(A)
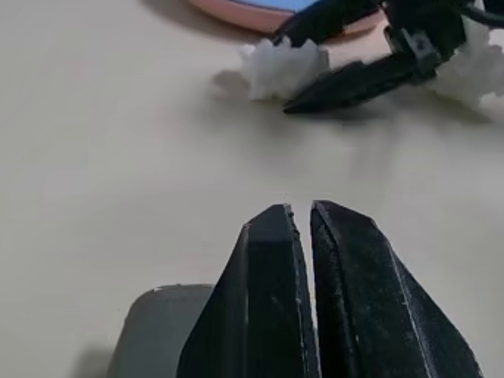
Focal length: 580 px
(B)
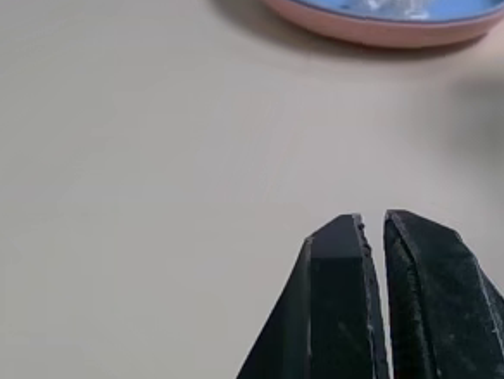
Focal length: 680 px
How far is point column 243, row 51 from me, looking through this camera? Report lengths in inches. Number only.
15.7
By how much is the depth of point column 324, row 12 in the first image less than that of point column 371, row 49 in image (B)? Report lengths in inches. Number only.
2.8
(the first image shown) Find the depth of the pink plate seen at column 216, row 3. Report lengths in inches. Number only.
15.7
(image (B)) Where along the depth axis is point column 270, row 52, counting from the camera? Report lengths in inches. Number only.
15.7
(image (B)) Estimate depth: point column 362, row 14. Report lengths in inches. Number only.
15.3
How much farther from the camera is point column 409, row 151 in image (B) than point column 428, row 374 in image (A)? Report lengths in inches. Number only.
10.4
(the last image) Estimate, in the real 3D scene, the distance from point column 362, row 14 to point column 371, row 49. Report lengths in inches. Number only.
1.0
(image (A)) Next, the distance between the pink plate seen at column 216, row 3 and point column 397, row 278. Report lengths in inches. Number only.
14.0
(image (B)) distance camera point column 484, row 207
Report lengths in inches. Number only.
11.5
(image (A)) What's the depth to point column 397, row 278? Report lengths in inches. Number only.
2.9
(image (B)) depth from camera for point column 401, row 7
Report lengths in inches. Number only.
16.3
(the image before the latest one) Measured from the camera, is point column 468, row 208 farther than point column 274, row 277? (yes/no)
Yes.
